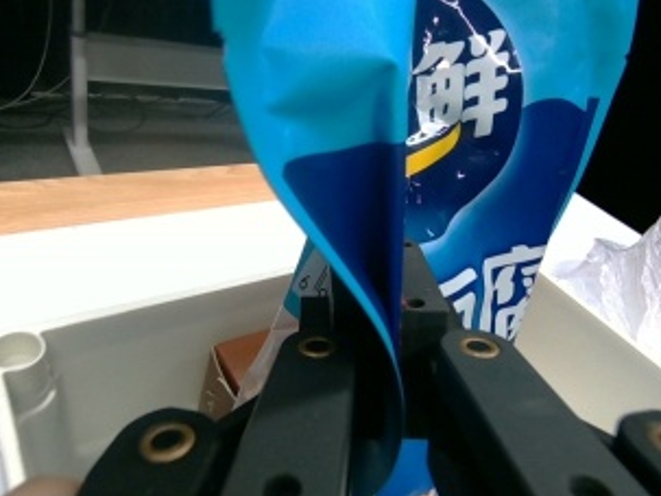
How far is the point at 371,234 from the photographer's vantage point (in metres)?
0.07

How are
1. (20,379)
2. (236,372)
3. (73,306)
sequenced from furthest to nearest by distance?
(73,306) → (236,372) → (20,379)

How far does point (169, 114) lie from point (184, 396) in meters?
1.96

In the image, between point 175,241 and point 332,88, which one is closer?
point 332,88

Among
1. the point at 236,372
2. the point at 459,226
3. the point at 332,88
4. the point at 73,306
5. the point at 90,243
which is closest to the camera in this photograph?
the point at 332,88

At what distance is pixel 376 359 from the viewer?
0.08m

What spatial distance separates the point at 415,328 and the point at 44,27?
76.42 inches

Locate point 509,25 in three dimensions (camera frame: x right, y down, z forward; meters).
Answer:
(0.038, -0.047, 0.100)

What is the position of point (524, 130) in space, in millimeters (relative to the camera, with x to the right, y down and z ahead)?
(47, -29, 116)

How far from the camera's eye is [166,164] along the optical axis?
167.1cm

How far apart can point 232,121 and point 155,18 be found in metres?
0.51

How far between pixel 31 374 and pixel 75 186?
27.8cm

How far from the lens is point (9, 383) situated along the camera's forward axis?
0.15 metres

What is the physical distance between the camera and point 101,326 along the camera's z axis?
182 mm

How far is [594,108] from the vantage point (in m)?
0.11

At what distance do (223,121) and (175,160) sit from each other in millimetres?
440

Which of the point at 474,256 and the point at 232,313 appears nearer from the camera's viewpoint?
the point at 474,256

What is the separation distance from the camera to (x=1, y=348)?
0.16 meters

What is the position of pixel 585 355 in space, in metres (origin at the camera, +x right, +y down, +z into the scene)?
(0.155, 0.065, 0.290)

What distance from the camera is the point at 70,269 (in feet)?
0.99

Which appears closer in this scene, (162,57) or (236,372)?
(236,372)

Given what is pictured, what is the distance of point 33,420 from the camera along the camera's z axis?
0.16 m
